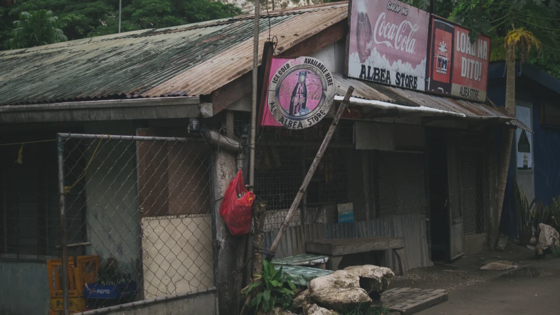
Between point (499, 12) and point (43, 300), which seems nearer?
point (43, 300)

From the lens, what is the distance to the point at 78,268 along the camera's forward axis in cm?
646

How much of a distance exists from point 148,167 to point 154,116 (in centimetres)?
55

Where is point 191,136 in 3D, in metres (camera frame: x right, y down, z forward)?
(-0.96, -0.22, 6.46)

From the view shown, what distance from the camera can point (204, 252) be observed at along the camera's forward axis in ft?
21.3

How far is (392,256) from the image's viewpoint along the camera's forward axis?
9461 millimetres

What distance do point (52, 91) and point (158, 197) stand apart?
222 centimetres

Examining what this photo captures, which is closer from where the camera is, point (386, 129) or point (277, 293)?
point (277, 293)

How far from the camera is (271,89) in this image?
253 inches

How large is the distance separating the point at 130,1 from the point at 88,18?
3146mm

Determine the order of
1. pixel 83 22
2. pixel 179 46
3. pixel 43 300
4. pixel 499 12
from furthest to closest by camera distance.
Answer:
pixel 83 22 > pixel 499 12 > pixel 179 46 > pixel 43 300

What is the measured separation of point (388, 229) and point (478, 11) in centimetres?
484

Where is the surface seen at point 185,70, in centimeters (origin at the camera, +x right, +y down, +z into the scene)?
(-110, -102, 698)

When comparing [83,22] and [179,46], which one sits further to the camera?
[83,22]

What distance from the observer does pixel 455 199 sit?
1136 centimetres

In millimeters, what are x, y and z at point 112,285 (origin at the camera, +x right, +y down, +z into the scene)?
(-1777, 1355, 6336)

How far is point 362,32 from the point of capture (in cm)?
852

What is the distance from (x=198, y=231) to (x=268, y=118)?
145 cm

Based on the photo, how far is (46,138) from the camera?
766cm

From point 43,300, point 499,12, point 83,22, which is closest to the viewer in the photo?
point 43,300

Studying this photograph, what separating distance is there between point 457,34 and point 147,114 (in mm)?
6894

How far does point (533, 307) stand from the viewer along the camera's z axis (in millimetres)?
7539

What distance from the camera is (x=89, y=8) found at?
28.4 m
